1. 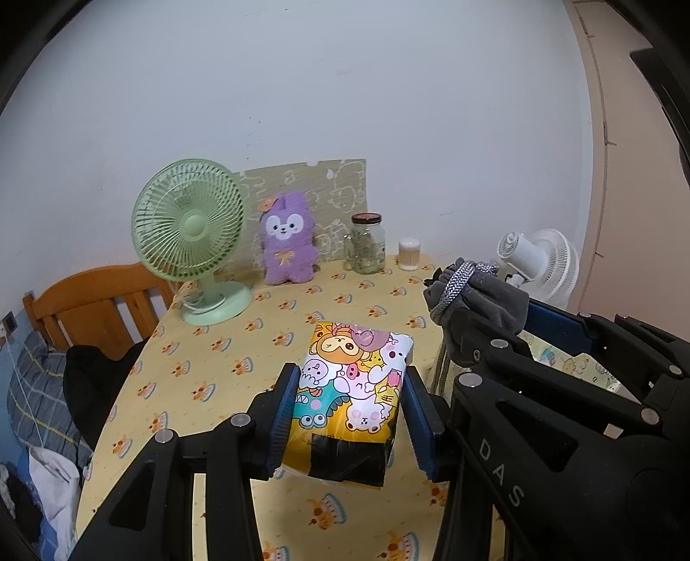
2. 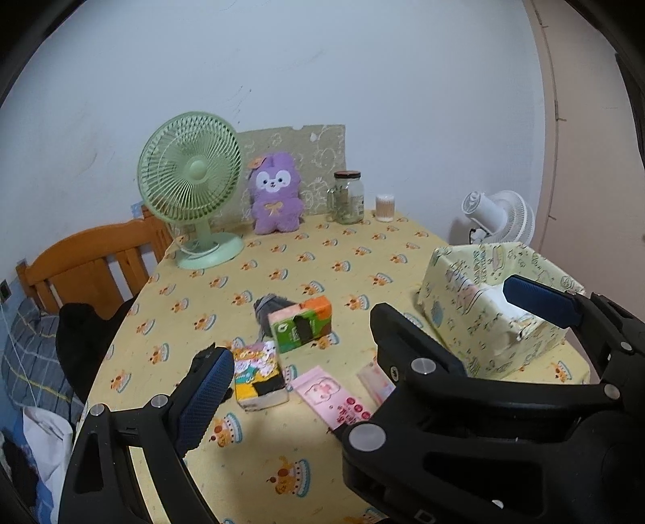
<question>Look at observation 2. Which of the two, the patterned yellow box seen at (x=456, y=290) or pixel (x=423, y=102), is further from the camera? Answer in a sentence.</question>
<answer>Given the patterned yellow box seen at (x=456, y=290) and pixel (x=423, y=102), the farther one from the lens is pixel (x=423, y=102).</answer>
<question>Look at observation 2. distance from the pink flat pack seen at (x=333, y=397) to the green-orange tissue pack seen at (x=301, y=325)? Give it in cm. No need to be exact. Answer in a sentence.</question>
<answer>distance from the pink flat pack seen at (x=333, y=397) to the green-orange tissue pack seen at (x=301, y=325) is roughly 9 cm</answer>
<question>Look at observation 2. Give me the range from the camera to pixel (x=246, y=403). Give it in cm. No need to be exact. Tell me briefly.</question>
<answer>Pixel (x=246, y=403) sits 21 cm from the camera.</answer>
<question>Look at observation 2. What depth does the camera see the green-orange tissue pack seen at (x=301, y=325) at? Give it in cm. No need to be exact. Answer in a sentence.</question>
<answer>The camera sees the green-orange tissue pack seen at (x=301, y=325) at a depth of 28 cm.</answer>
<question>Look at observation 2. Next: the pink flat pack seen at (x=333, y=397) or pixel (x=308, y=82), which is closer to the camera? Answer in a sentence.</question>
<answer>Between pixel (x=308, y=82) and the pink flat pack seen at (x=333, y=397), the nearer to the camera turns out to be the pink flat pack seen at (x=333, y=397).</answer>
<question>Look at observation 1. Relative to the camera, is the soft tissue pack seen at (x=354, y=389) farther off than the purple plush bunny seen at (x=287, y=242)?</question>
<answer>No.</answer>
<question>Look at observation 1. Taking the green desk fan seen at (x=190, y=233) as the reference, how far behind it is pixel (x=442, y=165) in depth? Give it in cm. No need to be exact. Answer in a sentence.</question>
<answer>The additional distance from the camera to pixel (x=442, y=165), beyond the green desk fan seen at (x=190, y=233), is 29 cm.</answer>
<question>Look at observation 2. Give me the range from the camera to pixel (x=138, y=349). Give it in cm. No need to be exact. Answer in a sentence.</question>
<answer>The estimated depth of pixel (x=138, y=349) from the camera is 28 cm.</answer>
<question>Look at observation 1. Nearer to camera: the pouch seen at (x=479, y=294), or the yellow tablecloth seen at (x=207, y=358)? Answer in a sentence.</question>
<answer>Comparing how far the pouch seen at (x=479, y=294) and the yellow tablecloth seen at (x=207, y=358) are from the camera, the nearer is the pouch.</answer>
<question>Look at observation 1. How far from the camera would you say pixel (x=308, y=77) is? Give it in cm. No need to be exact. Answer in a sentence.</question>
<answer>From where the picture was taken, pixel (x=308, y=77) is about 48 cm away.</answer>
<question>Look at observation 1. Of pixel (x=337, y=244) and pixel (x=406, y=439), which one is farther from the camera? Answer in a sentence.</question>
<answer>Between pixel (x=406, y=439) and pixel (x=337, y=244), the one lying at greater depth is pixel (x=337, y=244).</answer>
